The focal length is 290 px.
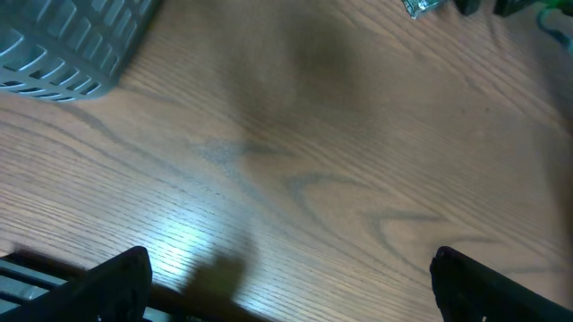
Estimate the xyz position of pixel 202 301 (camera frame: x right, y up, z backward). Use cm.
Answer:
(-9.4, -15.4, -31.8)

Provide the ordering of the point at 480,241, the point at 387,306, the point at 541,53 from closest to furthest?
the point at 387,306, the point at 480,241, the point at 541,53

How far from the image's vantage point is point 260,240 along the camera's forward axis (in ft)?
1.093

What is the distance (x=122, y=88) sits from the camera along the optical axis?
1.013ft

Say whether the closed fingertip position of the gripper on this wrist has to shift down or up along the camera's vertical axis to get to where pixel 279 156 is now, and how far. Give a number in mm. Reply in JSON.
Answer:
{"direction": "up", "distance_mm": 39}

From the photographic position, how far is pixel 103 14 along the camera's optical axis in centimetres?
22.0

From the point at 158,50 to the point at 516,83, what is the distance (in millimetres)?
483

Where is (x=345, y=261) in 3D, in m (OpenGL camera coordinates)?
(0.070, -0.122, -0.353)

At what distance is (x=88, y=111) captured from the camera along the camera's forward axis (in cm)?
30.1

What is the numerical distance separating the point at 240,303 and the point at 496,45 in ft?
1.604

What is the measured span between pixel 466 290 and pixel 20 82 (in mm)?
264

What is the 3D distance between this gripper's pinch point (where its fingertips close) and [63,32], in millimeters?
201

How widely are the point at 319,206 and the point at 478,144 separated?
0.803 feet

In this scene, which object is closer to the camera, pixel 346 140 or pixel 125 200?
pixel 125 200

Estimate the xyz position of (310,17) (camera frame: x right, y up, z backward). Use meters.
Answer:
(0.027, 0.178, -0.356)

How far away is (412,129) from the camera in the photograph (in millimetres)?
380

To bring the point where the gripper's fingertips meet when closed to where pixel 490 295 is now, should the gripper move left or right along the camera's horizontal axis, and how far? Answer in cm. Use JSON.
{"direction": "right", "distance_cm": 4.9}

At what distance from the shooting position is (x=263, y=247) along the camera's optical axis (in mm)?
334

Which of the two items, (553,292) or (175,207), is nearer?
(175,207)

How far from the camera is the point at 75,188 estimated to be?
0.973 feet

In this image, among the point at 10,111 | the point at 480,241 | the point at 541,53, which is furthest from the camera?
the point at 541,53

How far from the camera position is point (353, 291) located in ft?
1.161

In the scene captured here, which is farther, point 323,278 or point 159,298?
point 323,278

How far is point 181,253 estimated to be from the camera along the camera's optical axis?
31.5 centimetres

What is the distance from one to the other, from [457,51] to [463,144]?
129 mm

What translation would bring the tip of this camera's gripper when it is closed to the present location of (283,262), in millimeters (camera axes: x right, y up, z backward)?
(-4, -83, -242)

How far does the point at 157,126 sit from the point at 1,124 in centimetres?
14.5
